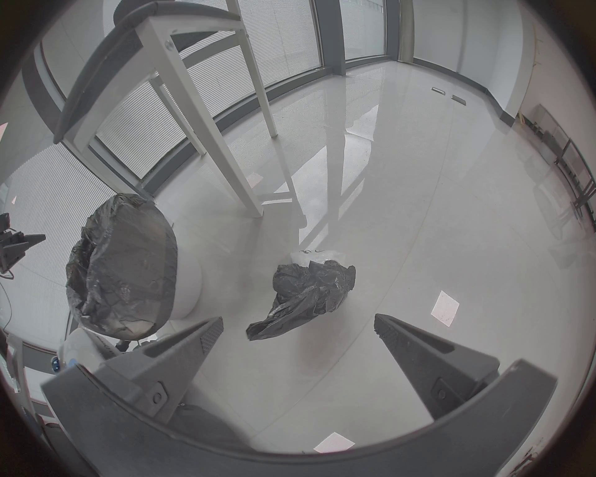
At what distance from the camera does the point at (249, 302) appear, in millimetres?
Approximately 316 millimetres.
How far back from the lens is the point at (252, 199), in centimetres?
Approximately 34.5 centimetres.
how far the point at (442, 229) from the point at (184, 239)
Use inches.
Approximately 27.2 inches.
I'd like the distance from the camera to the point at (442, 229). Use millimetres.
Approximately 294 millimetres.
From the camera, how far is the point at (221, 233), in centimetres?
Approximately 40.2 centimetres.
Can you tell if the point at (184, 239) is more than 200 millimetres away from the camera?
Yep.
